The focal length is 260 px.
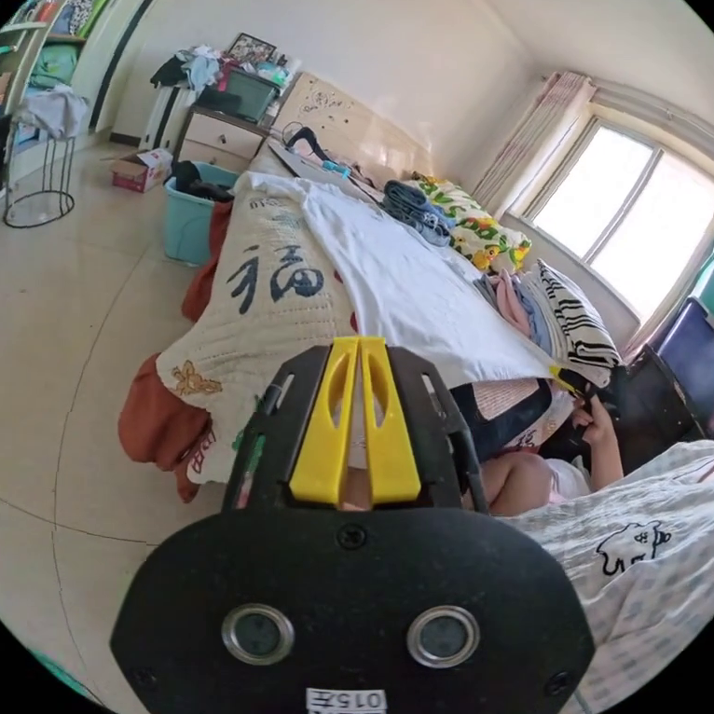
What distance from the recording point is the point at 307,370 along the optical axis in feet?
0.327

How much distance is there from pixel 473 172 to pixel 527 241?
1.296 meters

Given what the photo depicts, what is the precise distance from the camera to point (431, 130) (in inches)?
71.81

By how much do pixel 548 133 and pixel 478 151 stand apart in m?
0.823

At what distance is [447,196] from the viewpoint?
5.082 ft

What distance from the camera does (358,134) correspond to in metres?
1.685

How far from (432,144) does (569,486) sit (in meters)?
2.828

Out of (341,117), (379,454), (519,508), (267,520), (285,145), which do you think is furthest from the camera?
(341,117)

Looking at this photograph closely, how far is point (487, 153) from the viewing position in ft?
6.364

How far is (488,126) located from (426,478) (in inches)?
129.30

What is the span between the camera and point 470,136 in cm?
191.9

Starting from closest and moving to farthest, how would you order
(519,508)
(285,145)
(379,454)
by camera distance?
(379,454), (519,508), (285,145)

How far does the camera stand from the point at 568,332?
0.547 metres

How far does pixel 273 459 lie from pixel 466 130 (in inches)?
122.73

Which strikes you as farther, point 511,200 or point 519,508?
point 511,200

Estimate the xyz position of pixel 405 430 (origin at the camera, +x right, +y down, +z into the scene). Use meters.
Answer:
(0.015, 0.023, 0.079)

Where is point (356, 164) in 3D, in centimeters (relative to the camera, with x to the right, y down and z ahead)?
(-0.5, -141.0, 160.2)

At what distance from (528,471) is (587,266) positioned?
1.801 metres

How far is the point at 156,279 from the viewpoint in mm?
667

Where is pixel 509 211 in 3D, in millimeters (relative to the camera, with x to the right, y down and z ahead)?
(1385, -1280, 1880)

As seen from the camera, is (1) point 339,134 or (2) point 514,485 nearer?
(2) point 514,485

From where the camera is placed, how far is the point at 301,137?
3.937ft

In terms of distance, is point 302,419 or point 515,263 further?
point 515,263
